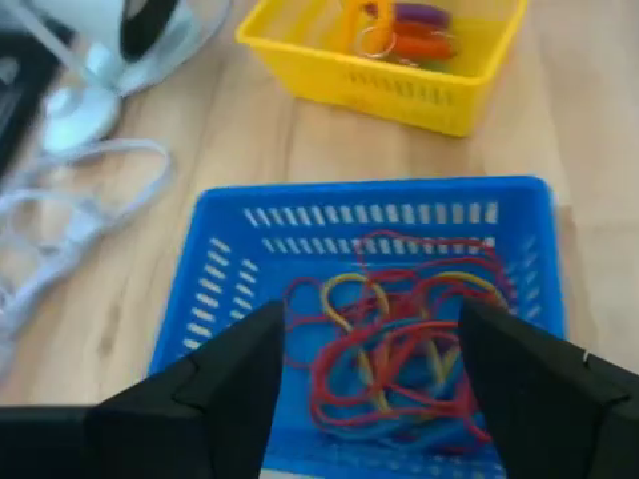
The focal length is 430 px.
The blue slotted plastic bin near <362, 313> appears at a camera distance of eight inches.
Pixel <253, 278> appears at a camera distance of nine inches.
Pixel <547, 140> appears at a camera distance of nine inches.
